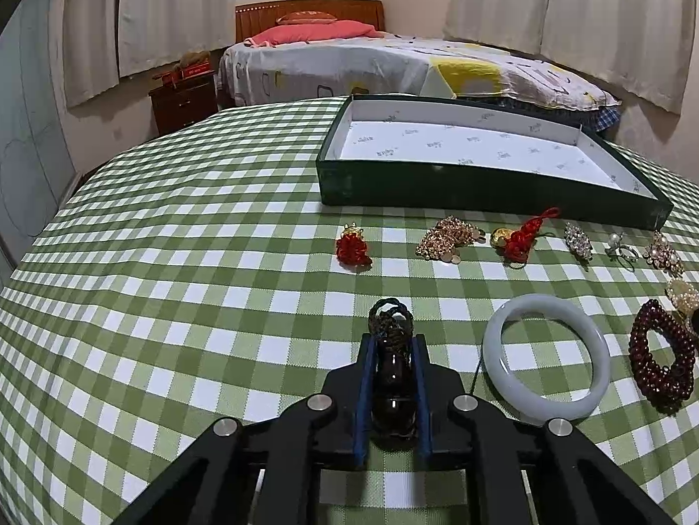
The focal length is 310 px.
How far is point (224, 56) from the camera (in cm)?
155.3
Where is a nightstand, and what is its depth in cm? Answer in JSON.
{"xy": [187, 102], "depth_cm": 145.5}
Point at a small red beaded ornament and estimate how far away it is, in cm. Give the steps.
Position in the image: (350, 247)
Opposite edges: (336, 251), (366, 243)
Apparent size = sqrt((366 - 336)**2 + (251 - 243)**2) = 31 px
Real size ~ 1.7 cm
Distance = focal length * real size / apparent size = 310 * 1.7 / 31 = 17.0 cm
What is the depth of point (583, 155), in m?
0.35
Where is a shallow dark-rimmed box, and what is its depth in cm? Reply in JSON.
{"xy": [389, 150], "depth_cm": 29.3}
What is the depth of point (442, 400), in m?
0.08
